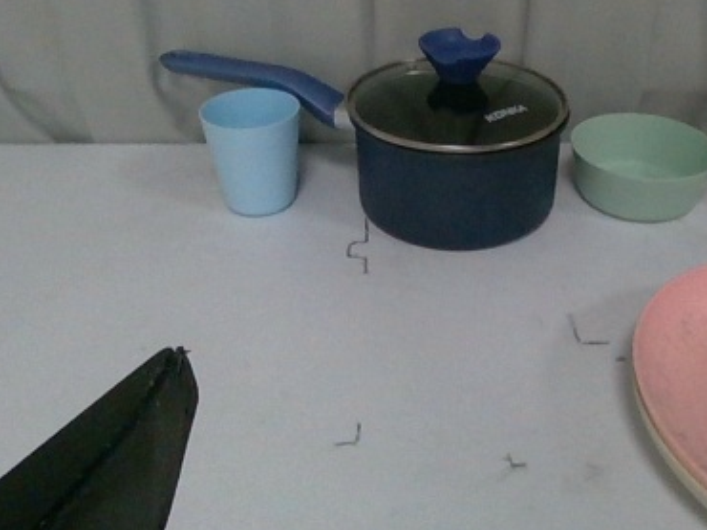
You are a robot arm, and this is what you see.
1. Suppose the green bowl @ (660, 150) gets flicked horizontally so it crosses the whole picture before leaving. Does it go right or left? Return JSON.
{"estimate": "left"}
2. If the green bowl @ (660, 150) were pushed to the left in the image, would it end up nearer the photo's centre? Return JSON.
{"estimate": "yes"}
